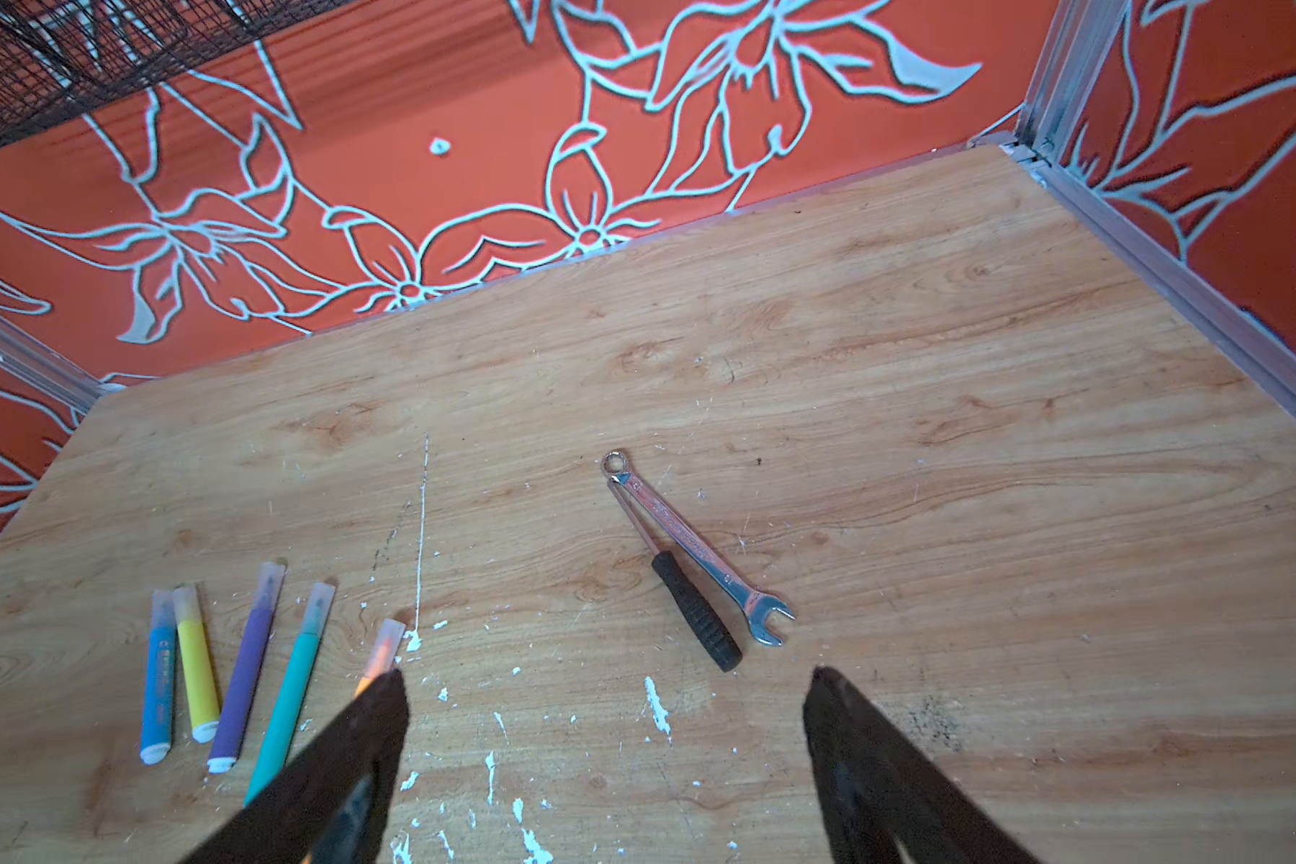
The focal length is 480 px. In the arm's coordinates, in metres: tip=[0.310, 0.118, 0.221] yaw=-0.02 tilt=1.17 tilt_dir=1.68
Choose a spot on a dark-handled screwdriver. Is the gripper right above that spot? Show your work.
Dark-handled screwdriver: pixel (702, 619)
Spot straight below the gripper: (725, 781)
Gap right in the picture ≈ 0.001 m
Gap up in the picture ≈ 0.070 m
Picture right, in the arm's axes = (cos(yaw), sin(yaw)) = (cos(-0.02), sin(-0.02)) = (1.000, -0.020)
Picture up, in the arm's axes = (-sin(yaw), cos(yaw)) = (0.020, 1.000)
Move = gap right × picture right + gap up × picture up = 0.001 × (1.000, -0.020) + 0.070 × (0.020, 1.000) = (0.002, 0.070) m
New position = tip + move = (0.310, 0.118) + (0.002, 0.070) = (0.312, 0.188) m
Length of the move = √(0.002² + 0.070²) = 0.070 m
Lined up (within 0.02 m)? 0.070 ≥ 0.02, so no
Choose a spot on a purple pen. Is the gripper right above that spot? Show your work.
Purple pen: pixel (227, 745)
Spot straight below the gripper: (725, 781)
Gap right in the picture ≈ -0.320 m
Gap up in the picture ≈ 0.028 m
Picture right, in the arm's axes = (cos(yaw), sin(yaw)) = (cos(-0.02), sin(-0.02)) = (1.000, -0.020)
Picture up, in the arm's axes = (-sin(yaw), cos(yaw)) = (0.020, 1.000)
Move = gap right × picture right + gap up × picture up = -0.320 × (1.000, -0.020) + 0.028 × (0.020, 1.000) = (-0.319, 0.034) m
New position = tip + move = (0.310, 0.118) + (-0.319, 0.034) = (-0.009, 0.152) m
Length of the move = √((-0.319)² + 0.034²) = 0.321 m
Lined up (within 0.02 m)? 0.321 ≥ 0.02, so no
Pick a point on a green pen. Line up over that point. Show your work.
Green pen: pixel (322, 592)
Spot straight below the gripper: (725, 781)
Gap right in the picture ≈ -0.284 m
Gap up in the picture ≈ 0.120 m
Picture right, in the arm's axes = (cos(yaw), sin(yaw)) = (cos(-0.02), sin(-0.02)) = (1.000, -0.020)
Picture up, in the arm's axes = (-sin(yaw), cos(yaw)) = (0.020, 1.000)
Move = gap right × picture right + gap up × picture up = -0.284 × (1.000, -0.020) + 0.120 × (0.020, 1.000) = (-0.282, 0.126) m
New position = tip + move = (0.310, 0.118) + (-0.282, 0.126) = (0.028, 0.244) m
Length of the move = √((-0.282)² + 0.126²) = 0.309 m
Already lined up (within 0.02 m)? 0.309 ≥ 0.02, so no
